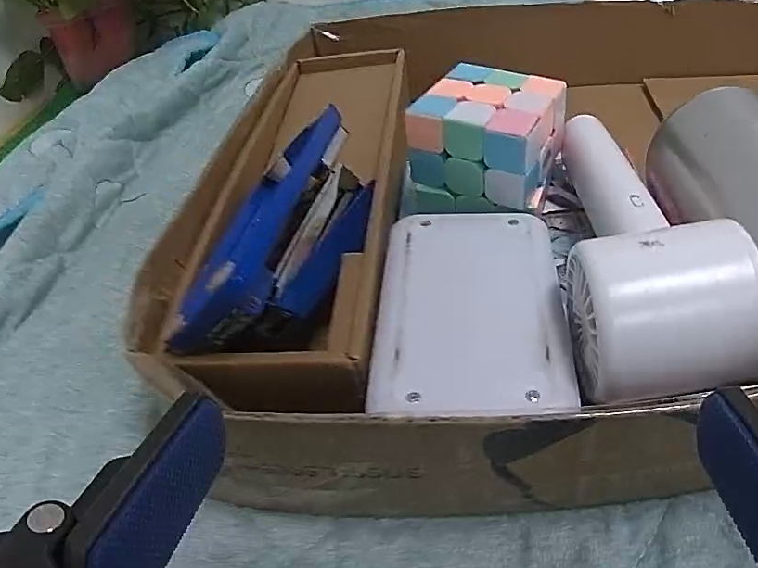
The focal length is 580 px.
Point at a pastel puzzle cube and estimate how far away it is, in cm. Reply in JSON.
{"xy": [485, 130], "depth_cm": 25.0}
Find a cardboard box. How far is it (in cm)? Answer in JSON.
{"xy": [630, 62], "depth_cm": 46.5}
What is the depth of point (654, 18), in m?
0.440
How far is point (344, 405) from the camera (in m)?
0.193
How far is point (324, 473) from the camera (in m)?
0.179
